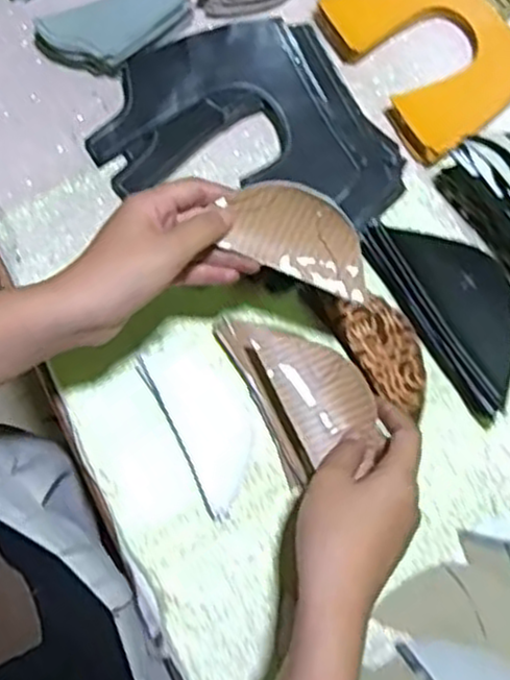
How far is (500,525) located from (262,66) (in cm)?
36.2

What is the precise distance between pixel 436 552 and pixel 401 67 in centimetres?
36.6

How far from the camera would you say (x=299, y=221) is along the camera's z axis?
17.88 inches

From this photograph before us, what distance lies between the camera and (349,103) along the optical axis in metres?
0.559

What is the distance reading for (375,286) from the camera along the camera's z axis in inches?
22.51

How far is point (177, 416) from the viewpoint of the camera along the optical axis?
0.537m

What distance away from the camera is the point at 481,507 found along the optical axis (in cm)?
54.3

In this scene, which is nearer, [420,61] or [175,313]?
[175,313]

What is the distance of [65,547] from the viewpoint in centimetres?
48.1

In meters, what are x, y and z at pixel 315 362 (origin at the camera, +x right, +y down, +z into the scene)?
(0.039, 0.012, 0.507)

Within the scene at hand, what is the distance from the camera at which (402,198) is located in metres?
0.584

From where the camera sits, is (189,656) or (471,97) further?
(471,97)

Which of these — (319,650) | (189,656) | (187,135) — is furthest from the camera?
(187,135)

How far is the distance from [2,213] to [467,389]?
1.174 ft

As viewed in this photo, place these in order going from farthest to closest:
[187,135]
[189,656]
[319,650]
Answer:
[187,135] → [189,656] → [319,650]

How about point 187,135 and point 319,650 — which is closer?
point 319,650

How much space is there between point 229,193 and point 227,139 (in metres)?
0.153

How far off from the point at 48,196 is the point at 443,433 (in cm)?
33.2

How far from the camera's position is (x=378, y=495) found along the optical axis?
1.432ft

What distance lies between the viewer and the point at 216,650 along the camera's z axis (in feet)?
1.704

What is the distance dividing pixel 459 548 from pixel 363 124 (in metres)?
0.297

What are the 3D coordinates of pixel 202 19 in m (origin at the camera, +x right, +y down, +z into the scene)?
(-0.043, -0.267, 0.600)

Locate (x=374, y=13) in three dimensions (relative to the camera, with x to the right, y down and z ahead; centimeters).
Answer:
(9.7, -26.1, 58.1)
